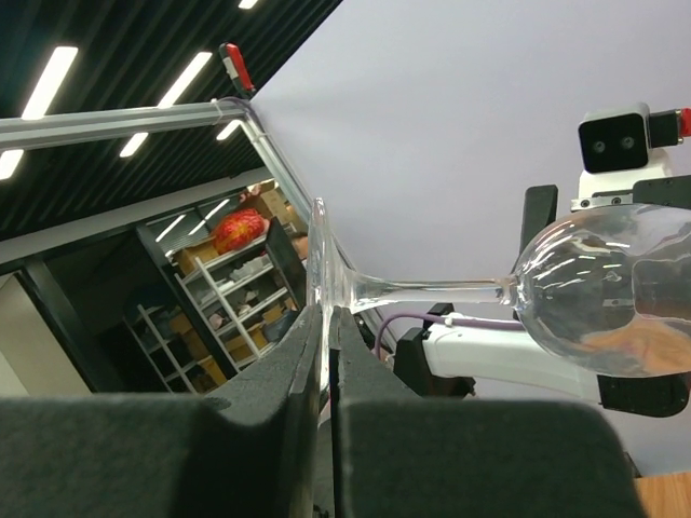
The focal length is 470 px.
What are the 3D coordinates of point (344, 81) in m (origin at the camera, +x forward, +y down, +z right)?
(0.830, -0.318, -0.001)

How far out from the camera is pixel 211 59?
9.998 ft

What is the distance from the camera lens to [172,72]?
2.881 meters

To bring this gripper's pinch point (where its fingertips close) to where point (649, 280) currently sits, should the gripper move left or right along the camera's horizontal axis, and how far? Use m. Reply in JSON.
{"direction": "right", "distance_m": 0.120}

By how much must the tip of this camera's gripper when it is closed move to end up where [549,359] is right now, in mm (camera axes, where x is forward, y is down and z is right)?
(281, 75, 195)

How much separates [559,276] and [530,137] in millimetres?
607

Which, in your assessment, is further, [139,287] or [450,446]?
[139,287]

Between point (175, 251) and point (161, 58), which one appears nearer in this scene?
point (161, 58)

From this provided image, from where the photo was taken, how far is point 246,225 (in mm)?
4630

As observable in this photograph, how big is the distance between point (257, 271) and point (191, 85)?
187.8 centimetres

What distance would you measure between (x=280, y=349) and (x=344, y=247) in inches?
33.47

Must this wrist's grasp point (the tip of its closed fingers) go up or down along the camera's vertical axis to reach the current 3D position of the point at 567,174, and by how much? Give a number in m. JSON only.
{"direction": "up", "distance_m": 0.148}

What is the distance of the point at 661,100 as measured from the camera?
618mm

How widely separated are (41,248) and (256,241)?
5.996 feet

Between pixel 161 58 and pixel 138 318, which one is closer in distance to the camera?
pixel 161 58

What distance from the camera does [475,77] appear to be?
722 millimetres

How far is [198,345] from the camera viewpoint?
4431mm

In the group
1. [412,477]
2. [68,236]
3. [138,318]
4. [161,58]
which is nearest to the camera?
[412,477]

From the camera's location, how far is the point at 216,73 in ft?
10.708

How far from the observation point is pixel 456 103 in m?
0.749

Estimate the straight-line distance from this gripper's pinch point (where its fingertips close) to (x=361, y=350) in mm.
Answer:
47

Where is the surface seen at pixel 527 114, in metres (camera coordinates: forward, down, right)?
(0.704, -0.220, 0.278)

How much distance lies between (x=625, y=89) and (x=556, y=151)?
11.9cm

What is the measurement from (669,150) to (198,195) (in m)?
4.607

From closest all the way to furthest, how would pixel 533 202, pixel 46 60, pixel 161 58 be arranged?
pixel 533 202 < pixel 46 60 < pixel 161 58

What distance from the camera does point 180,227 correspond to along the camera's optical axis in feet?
15.009

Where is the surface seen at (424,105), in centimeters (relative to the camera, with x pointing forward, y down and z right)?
(77.6, -25.8, 13.3)
